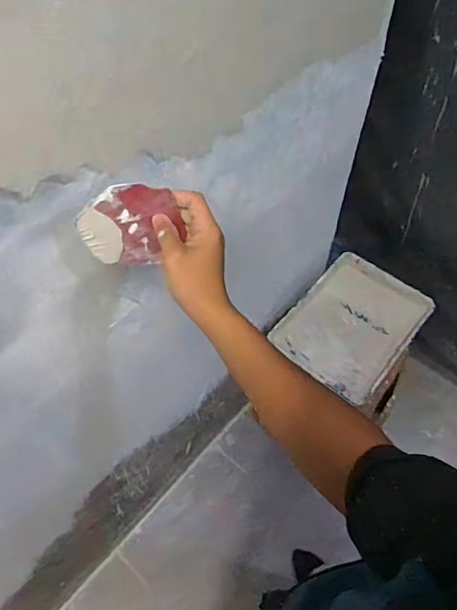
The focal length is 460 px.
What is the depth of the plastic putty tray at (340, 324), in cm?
114.1
